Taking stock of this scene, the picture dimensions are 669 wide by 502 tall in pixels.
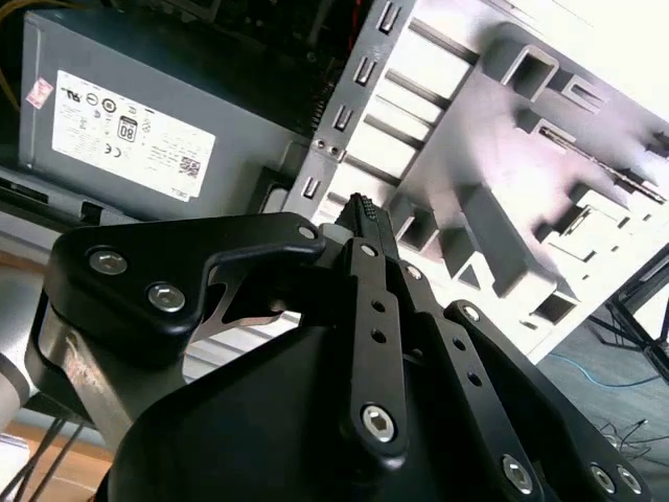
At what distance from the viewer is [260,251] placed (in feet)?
0.332

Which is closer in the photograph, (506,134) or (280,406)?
(280,406)

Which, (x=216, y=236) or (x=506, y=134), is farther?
(x=506, y=134)

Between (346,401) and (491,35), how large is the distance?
334 millimetres

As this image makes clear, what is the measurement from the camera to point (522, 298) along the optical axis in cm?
26.6

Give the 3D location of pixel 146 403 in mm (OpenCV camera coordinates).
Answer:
(-31, 26, 69)

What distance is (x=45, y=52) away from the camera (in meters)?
0.189

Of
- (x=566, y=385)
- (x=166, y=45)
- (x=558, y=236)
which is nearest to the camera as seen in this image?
(x=166, y=45)

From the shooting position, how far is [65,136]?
0.689ft

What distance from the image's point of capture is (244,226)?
0.106 metres

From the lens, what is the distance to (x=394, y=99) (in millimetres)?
347

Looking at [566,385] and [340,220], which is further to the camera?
[566,385]

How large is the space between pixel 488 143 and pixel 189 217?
0.258 m

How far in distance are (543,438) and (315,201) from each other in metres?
0.146

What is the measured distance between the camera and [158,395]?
7.1 cm

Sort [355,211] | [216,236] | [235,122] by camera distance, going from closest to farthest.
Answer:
[216,236] < [355,211] < [235,122]

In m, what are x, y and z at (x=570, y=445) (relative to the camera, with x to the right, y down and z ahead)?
(0.049, 0.040, 0.084)

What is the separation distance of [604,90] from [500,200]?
0.117 meters

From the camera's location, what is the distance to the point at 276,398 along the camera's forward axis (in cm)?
7.0

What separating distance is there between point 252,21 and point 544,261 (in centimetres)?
34.6

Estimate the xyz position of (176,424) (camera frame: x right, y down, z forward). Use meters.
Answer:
(-0.022, 0.025, 0.058)

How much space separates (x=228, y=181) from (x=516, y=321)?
1.256 ft

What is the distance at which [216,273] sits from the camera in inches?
3.66
